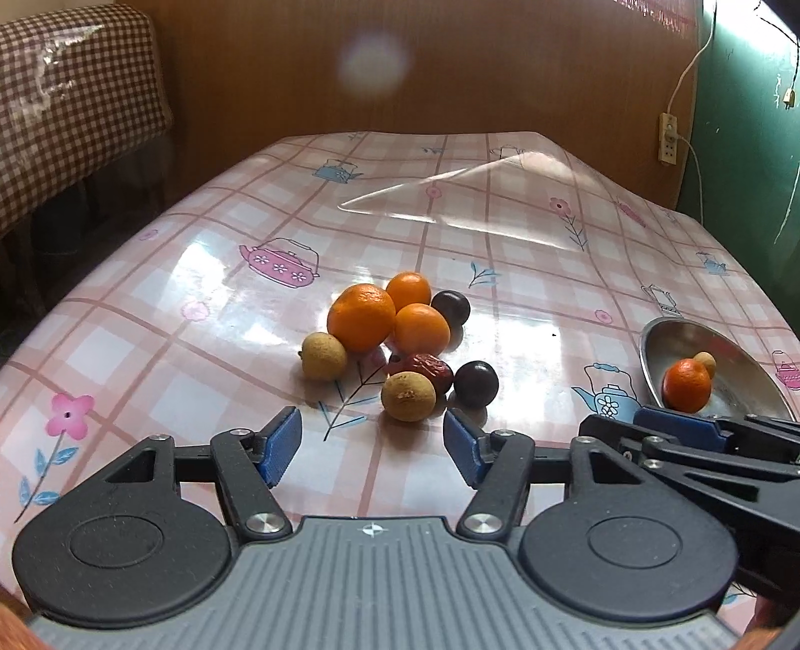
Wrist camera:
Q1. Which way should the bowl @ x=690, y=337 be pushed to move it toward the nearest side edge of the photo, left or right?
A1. right

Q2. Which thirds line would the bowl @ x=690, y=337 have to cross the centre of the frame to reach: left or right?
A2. left

